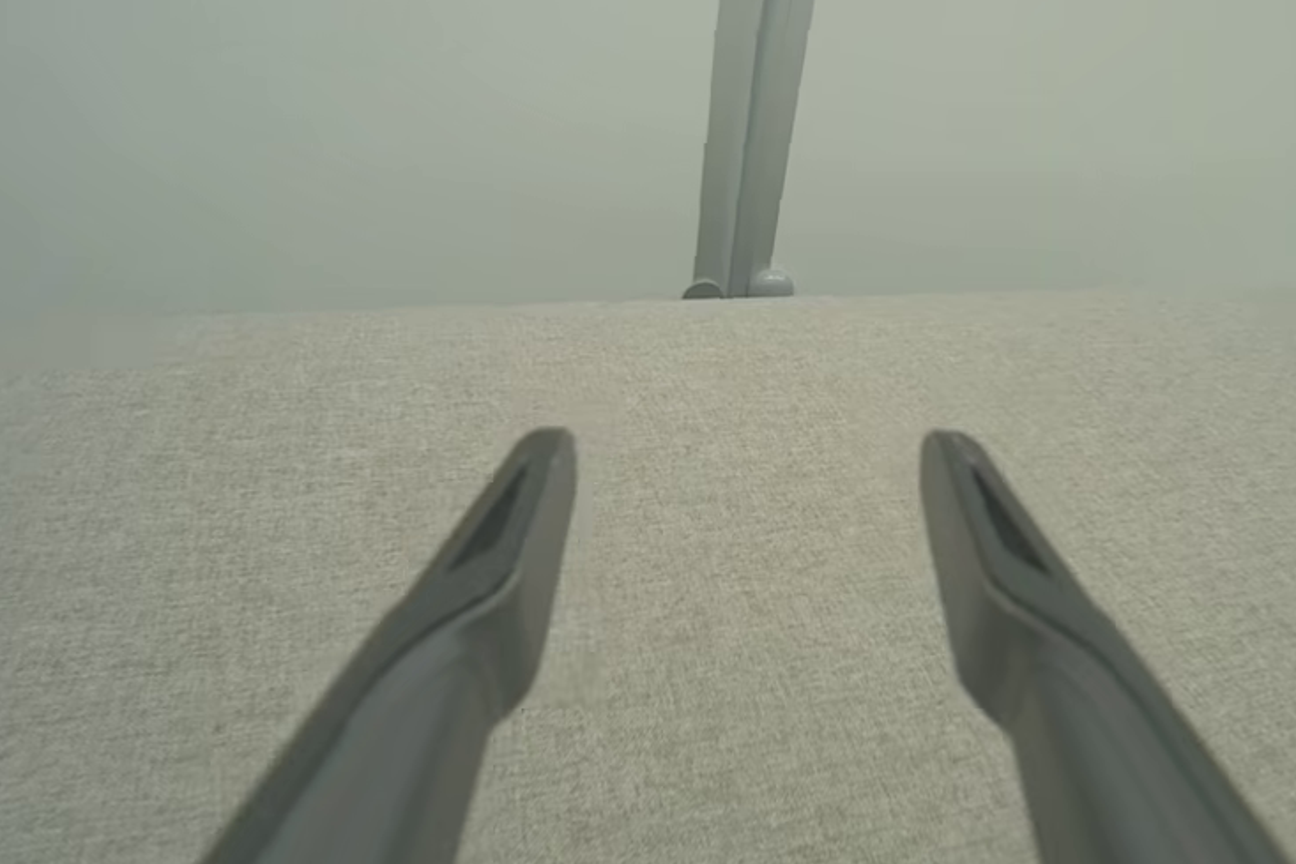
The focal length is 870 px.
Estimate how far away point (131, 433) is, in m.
0.257
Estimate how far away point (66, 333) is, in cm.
30.0
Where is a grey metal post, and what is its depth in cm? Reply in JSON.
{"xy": [757, 50], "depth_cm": 63.0}
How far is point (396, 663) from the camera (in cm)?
7.6
